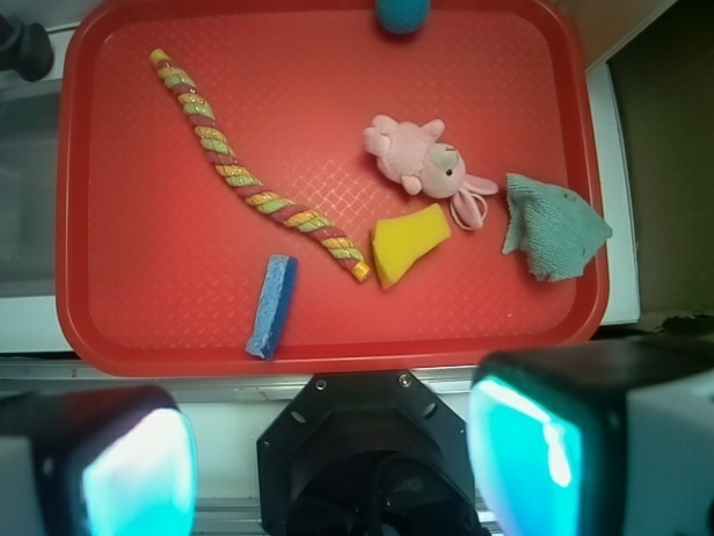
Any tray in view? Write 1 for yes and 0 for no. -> 1
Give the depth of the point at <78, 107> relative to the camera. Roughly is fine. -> 27 cm.
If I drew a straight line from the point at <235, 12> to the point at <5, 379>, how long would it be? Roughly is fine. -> 34 cm.
